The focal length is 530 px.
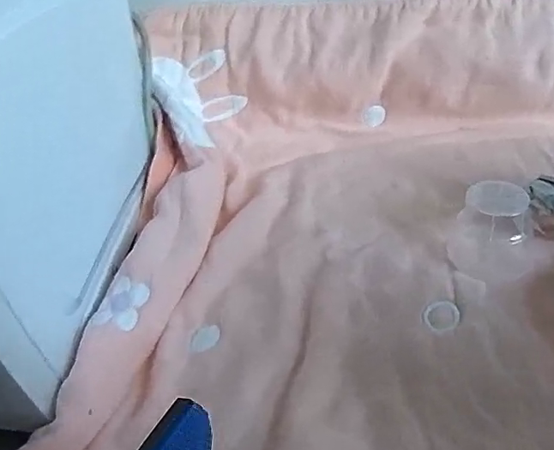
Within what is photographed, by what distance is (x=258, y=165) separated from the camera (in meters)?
0.491

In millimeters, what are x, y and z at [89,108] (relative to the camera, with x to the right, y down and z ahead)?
(-137, -81, 355)

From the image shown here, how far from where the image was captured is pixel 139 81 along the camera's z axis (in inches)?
17.31

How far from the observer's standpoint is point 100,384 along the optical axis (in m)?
0.291

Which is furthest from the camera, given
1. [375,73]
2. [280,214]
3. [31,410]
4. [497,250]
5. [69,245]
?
[375,73]

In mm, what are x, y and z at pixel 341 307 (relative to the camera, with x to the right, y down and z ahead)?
(41, 53, 337)

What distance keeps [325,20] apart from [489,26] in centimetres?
15.0

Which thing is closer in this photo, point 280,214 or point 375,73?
point 280,214

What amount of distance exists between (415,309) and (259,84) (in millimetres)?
266

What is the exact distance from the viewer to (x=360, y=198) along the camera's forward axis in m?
0.432

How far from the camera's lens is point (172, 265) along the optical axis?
0.367 meters

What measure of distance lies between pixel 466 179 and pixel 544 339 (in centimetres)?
18.3

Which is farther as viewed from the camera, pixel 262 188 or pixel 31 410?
pixel 262 188

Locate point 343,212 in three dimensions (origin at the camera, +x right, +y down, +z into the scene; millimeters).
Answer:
(53, -10, 421)

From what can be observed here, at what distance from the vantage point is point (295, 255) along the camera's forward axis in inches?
15.24

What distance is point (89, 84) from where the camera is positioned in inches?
13.95

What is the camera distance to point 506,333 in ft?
0.966

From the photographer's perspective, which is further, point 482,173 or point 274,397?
point 482,173

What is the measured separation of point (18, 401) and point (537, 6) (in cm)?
51.7

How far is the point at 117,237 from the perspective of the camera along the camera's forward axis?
15.13 inches

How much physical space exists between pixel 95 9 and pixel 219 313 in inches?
9.40

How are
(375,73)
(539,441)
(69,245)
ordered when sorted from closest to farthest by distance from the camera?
(539,441) < (69,245) < (375,73)

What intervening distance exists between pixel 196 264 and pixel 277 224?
77 millimetres
